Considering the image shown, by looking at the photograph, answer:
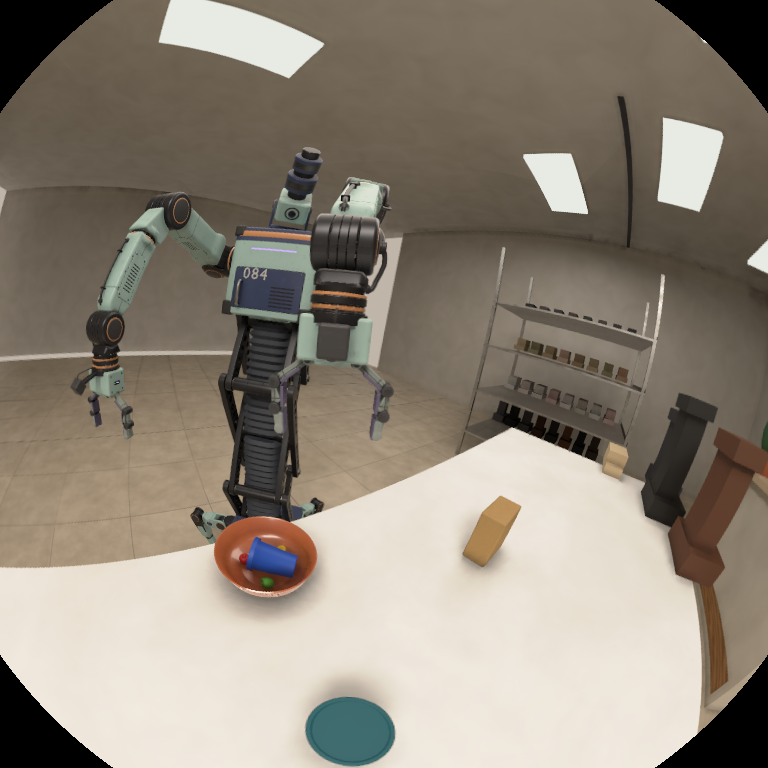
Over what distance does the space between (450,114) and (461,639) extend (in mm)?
3130

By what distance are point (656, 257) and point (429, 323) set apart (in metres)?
4.351

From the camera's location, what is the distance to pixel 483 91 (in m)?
1.235

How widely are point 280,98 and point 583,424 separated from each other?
13.692 ft

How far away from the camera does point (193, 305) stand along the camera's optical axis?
476.7cm

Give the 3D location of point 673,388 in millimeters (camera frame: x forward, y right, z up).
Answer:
(2470, 4038, -63)

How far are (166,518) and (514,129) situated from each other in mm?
3905

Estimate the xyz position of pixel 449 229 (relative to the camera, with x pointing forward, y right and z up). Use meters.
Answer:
(4.897, 1.286, 3.034)

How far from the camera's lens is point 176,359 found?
4199 millimetres

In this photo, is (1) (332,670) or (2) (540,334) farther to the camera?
(2) (540,334)

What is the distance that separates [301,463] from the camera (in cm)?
218.6

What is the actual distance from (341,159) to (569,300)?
150.53 inches

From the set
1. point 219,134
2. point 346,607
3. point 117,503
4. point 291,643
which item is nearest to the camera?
point 291,643

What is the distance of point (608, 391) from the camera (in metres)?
3.224

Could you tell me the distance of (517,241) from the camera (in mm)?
4053

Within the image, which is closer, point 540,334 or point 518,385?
point 518,385

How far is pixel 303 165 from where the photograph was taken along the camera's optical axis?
1.914ft

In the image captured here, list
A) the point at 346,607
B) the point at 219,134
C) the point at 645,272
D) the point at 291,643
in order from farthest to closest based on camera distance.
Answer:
the point at 645,272 > the point at 219,134 > the point at 346,607 > the point at 291,643

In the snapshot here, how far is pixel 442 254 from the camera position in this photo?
16.874ft

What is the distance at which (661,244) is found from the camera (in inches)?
84.99

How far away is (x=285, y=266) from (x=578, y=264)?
4.479 metres

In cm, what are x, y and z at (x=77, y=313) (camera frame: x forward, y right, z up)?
(294.6, -578.2, 133.0)

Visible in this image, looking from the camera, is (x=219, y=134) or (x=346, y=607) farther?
(x=219, y=134)
